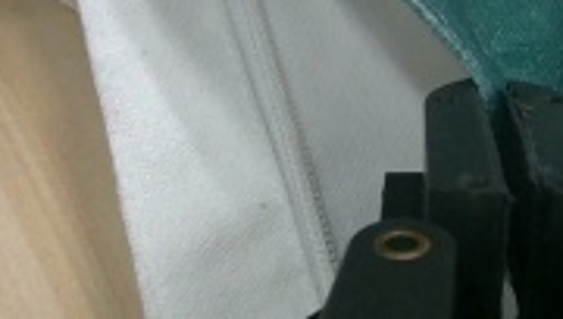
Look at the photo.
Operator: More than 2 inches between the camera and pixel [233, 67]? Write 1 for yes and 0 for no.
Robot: 1
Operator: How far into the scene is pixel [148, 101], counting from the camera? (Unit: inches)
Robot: ~5.3 inches.
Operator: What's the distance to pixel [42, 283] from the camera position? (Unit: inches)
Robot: ~5.7 inches.
